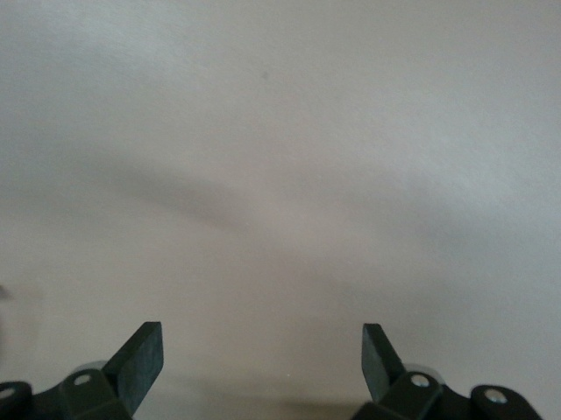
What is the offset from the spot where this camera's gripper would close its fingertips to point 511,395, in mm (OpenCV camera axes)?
(74, -11, -70)

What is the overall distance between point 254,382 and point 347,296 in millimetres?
134

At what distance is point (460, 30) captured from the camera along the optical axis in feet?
0.850

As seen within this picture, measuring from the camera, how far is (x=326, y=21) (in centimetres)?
25.5

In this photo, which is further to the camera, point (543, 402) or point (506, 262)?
point (543, 402)

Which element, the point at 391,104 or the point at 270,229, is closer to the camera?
the point at 391,104

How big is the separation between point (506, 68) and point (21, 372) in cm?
51.8

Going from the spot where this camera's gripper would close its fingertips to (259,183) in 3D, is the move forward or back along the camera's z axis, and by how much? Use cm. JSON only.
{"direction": "forward", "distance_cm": 12.4}

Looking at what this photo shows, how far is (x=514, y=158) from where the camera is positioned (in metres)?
0.290

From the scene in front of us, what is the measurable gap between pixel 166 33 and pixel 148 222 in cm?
15.2

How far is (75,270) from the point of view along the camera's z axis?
30.4 centimetres

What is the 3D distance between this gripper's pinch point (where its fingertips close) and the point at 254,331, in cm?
17.4

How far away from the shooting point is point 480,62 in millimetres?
266

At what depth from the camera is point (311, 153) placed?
0.927 feet

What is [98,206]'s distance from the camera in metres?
0.289

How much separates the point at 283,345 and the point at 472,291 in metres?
0.190

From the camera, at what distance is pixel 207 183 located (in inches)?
11.28

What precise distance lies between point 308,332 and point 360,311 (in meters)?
0.056

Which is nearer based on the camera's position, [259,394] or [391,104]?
[391,104]

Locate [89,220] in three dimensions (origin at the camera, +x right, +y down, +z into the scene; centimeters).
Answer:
(-16.7, 0.6, 29.2)

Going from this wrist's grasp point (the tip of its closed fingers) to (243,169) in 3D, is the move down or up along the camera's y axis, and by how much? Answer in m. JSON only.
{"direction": "up", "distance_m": 0.099}

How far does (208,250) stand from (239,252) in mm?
28

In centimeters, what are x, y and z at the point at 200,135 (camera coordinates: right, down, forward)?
(-6.7, -6.4, 27.5)

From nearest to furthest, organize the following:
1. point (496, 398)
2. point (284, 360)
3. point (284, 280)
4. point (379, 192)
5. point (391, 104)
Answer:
point (496, 398) → point (391, 104) → point (379, 192) → point (284, 280) → point (284, 360)

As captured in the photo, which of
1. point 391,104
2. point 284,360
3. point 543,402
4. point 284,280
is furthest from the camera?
point 543,402

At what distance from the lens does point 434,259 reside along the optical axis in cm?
31.5

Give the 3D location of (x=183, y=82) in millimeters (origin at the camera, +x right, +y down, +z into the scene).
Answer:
(-78, -102, 263)
